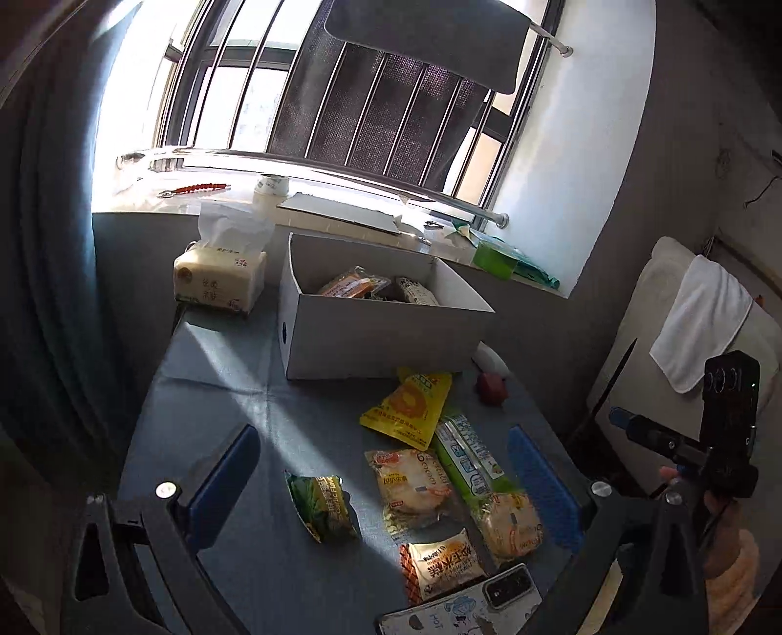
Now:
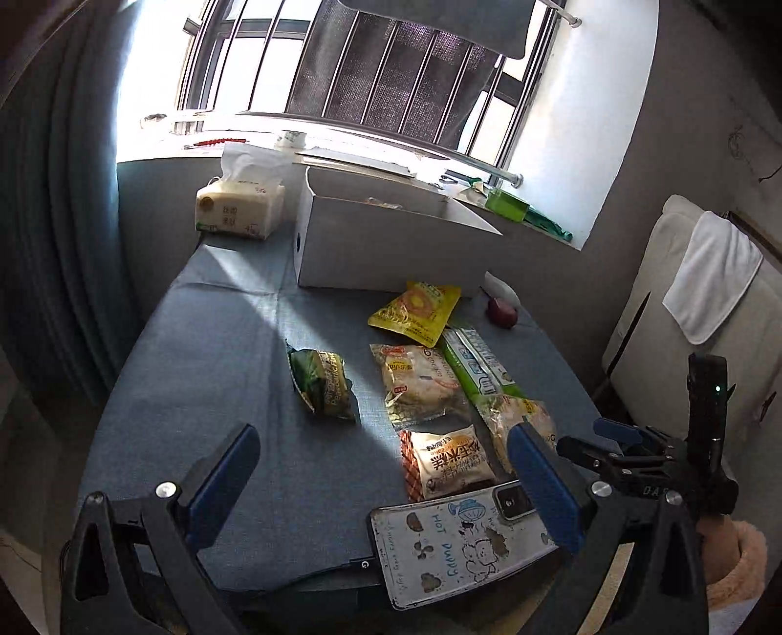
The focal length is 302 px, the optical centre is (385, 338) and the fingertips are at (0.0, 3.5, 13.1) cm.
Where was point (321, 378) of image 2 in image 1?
[324, 512]
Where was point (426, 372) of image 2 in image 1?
[421, 481]
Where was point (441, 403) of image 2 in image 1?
[435, 510]
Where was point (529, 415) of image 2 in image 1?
[517, 511]
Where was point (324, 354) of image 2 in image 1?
[323, 481]
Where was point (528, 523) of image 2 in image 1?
[514, 608]
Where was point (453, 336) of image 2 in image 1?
[445, 432]
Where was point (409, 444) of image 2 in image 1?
[408, 555]
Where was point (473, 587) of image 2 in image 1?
out of view
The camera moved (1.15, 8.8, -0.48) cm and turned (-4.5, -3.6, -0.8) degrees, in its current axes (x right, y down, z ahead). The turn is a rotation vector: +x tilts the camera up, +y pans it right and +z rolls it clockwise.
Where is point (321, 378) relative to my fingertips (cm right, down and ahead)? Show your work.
Match in image 1: (324, 512)
Lens distortion: too large to triangulate
Depth ≈ 22.1 cm
Right of the camera = (x - centre x) · depth / focal length = (321 - 385) · 22.1 / 302 = -4.7 cm
Down from the camera = (y - centre y) · depth / focal length = (378 - 338) · 22.1 / 302 = 2.9 cm
Offset = (right, down, depth) - fingertips = (-4.7, 2.9, 22.1) - (0.0, 3.5, 13.1) = (-4.7, -0.6, 9.0) cm
Between the fingers? no
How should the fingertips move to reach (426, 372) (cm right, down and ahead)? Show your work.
Match in image 1: (421, 481)
Lens distortion: too large to triangulate
Depth ≈ 28.2 cm
Right of the camera = (x - centre x) · depth / focal length = (426 - 385) · 28.2 / 302 = 3.8 cm
Down from the camera = (y - centre y) · depth / focal length = (372 - 338) · 28.2 / 302 = 3.2 cm
Offset = (right, down, depth) - fingertips = (3.8, 3.2, 28.2) - (0.0, 3.5, 13.1) = (3.8, -0.3, 15.1) cm
Between the fingers? no
